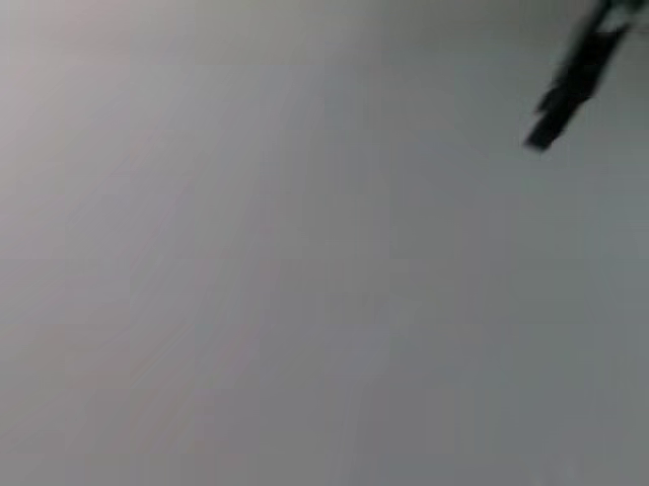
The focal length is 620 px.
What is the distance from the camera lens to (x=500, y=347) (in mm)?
497

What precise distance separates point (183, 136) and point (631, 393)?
1.397 ft

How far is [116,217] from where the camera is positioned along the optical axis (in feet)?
1.685

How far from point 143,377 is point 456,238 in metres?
0.276

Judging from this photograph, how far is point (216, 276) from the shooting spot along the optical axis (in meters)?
0.506

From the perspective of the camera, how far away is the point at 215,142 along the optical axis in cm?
53.4

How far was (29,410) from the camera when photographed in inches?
18.47

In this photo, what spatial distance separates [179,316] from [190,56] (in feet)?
0.769

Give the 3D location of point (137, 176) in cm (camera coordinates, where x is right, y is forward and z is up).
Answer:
(-15.2, 52.3, 5.8)

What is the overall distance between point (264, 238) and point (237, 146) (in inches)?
3.35

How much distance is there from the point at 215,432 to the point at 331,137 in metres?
0.262

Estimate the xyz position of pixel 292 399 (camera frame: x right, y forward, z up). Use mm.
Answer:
(-19, 472, -118)

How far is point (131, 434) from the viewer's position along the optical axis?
45.6cm

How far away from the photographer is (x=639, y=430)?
0.492m

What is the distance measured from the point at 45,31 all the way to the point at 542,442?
0.547 m

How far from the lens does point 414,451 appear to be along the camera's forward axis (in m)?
0.479

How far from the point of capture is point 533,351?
49.8cm

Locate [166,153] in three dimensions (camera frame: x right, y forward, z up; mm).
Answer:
(-129, 530, 79)
